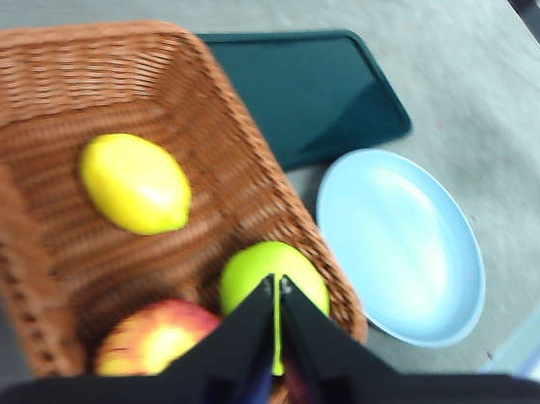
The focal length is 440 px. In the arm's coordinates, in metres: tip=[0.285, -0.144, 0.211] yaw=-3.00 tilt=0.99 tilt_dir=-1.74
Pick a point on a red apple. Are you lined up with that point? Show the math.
Red apple: at (148, 340)
Going straight down, the gripper lands at: (147, 392)
Offset right in the image ≈ -0.014 m
Offset up in the image ≈ 0.014 m
Image right, in the arm's axes = (cos(yaw), sin(yaw)) = (cos(-3.00), sin(-3.00)) = (-0.990, -0.141)
Image up, in the arm's axes = (-sin(yaw), cos(yaw)) = (0.141, -0.990)
Move = offset right × image right + offset up × image up = -0.014 × (-0.990, -0.141) + 0.014 × (0.141, -0.990) = (0.016, -0.012) m
Goal = tip + move = (0.285, -0.144) + (0.016, -0.012) = (0.301, -0.156) m
Distance to move = √(0.016² + (-0.012)²) = 0.02000 m
Lined up (within 0.02 m)? 0.02000 ≥ 0.02, so no
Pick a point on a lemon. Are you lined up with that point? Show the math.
Lemon: at (135, 183)
Going straight down, the gripper lands at: (147, 392)
Offset right in the image ≈ -0.036 m
Offset up in the image ≈ 0.111 m
Image right, in the arm's axes = (cos(yaw), sin(yaw)) = (cos(-3.00), sin(-3.00)) = (-0.990, -0.141)
Image up, in the arm's axes = (-sin(yaw), cos(yaw)) = (0.141, -0.990)
Move = offset right × image right + offset up × image up = -0.036 × (-0.990, -0.141) + 0.111 × (0.141, -0.990) = (0.051, -0.105) m
Goal = tip + move = (0.285, -0.144) + (0.051, -0.105) = (0.336, -0.249) m
Distance to move = √(0.051² + (-0.105)²) = 0.117 m
Lined up (within 0.02 m)? 0.117 ≥ 0.02, so no
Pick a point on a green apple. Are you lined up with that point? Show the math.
Green apple: at (294, 263)
Going straight down, the gripper lands at: (147, 392)
Offset right in the image ≈ 0.070 m
Offset up in the image ≈ 0.072 m
Image right, in the arm's axes = (cos(yaw), sin(yaw)) = (cos(-3.00), sin(-3.00)) = (-0.990, -0.141)
Image up, in the arm's axes = (-sin(yaw), cos(yaw)) = (0.141, -0.990)
Move = offset right × image right + offset up × image up = 0.070 × (-0.990, -0.141) + 0.072 × (0.141, -0.990) = (-0.059, -0.081) m
Goal = tip + move = (0.285, -0.144) + (-0.059, -0.081) = (0.226, -0.225) m
Distance to move = √((-0.059)² + (-0.081)²) = 0.100 m
Lined up (within 0.02 m)? 0.100 ≥ 0.02, so no
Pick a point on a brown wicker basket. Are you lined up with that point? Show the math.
Brown wicker basket: at (17, 93)
Going straight down, the gripper lands at: (147, 392)
Offset right in the image ≈ -0.122 m
Offset up in the image ≈ 0.178 m
Image right, in the arm's axes = (cos(yaw), sin(yaw)) = (cos(-3.00), sin(-3.00)) = (-0.990, -0.141)
Image up, in the arm's axes = (-sin(yaw), cos(yaw)) = (0.141, -0.990)
Move = offset right × image right + offset up × image up = -0.122 × (-0.990, -0.141) + 0.178 × (0.141, -0.990) = (0.146, -0.159) m
Goal = tip + move = (0.285, -0.144) + (0.146, -0.159) = (0.431, -0.303) m
Distance to move = √(0.146² + (-0.159)²) = 0.216 m
Lined up (within 0.02 m)? 0.216 ≥ 0.02, so no
